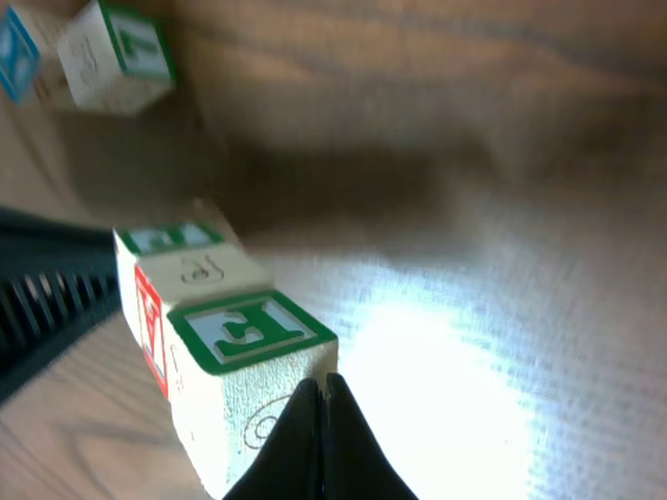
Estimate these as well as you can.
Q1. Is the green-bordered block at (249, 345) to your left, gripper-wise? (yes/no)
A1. Yes.

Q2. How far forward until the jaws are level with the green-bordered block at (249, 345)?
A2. 1.3 cm in the pointing direction.

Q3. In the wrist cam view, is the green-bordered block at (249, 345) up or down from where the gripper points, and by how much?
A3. Looks like 0.8 cm up.

